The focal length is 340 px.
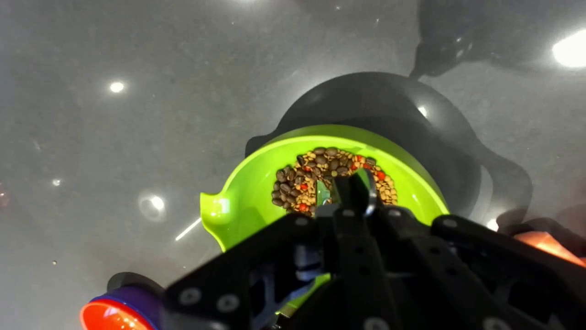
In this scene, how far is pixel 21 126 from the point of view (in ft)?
1.49

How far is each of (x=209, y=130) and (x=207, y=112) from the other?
0.065ft

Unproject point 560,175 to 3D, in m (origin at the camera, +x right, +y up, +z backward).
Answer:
(0.216, -0.008, -0.272)

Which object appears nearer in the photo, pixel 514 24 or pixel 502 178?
pixel 514 24

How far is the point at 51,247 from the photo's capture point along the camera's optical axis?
0.55 meters

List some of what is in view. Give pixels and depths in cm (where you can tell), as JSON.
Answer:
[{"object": "purple-sided red bowl", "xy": [117, 316]}, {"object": "green bowl", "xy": [256, 189], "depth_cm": 34.0}]

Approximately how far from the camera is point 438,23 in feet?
0.84

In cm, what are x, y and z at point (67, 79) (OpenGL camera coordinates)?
(-26.6, 10.1, -39.4)

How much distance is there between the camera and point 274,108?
1.070ft

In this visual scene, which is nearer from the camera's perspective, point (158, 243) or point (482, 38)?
point (482, 38)

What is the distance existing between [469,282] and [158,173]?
38.7 cm

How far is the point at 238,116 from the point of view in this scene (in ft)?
1.12

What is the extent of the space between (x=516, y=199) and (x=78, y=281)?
0.64 metres

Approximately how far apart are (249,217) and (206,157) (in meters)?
0.09

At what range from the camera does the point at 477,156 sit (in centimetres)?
28.6

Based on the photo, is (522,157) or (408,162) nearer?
(408,162)

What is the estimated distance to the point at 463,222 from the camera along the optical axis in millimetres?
121

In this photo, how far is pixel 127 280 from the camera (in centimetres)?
52.0
